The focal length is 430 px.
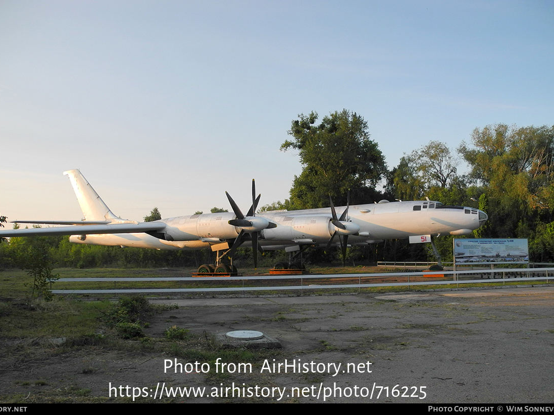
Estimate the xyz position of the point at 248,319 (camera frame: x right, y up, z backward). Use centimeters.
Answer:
(-66, -257, -970)

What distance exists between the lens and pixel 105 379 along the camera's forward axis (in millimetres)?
4980

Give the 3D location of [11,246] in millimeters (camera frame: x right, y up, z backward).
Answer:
(-22467, -3334, -35541)

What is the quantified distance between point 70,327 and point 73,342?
47.3 inches

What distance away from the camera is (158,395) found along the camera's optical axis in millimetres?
4493

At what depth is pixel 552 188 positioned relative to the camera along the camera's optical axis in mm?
34337

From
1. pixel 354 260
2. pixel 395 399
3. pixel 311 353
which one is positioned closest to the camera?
pixel 395 399

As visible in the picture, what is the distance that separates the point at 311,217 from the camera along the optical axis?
22.9 meters

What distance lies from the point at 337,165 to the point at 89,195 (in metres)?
23.2

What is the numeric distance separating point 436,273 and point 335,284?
4.66 m

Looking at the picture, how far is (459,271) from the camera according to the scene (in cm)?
1699

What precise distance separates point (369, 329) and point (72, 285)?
15.8 m

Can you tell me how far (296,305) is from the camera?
12.2 m

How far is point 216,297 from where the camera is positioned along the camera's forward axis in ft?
47.3

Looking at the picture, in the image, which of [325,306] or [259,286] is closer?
[325,306]

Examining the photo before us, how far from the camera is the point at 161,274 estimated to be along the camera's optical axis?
28.4 m

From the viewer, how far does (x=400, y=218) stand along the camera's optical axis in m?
22.8

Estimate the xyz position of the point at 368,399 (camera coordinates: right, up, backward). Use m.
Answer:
(0.97, -2.05, -4.56)

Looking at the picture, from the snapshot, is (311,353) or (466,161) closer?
(311,353)

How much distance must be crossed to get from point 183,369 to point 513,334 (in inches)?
244

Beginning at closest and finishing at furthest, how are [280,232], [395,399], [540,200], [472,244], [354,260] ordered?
[395,399] → [472,244] → [280,232] → [540,200] → [354,260]

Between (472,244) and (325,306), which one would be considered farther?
(472,244)

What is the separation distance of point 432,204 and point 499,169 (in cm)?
2067
